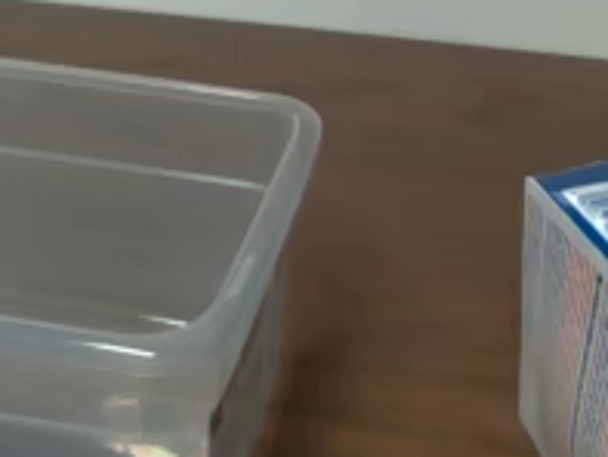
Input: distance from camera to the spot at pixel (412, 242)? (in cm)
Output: Maybe 43.3cm.
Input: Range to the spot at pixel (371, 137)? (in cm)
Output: Approximately 51.1cm.
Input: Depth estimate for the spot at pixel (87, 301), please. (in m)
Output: 0.381m from the camera.
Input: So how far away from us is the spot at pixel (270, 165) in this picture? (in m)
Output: About 0.335m from the camera.
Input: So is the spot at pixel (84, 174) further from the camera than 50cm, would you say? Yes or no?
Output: No.
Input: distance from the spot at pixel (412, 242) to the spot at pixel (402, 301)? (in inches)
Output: About 1.6in.
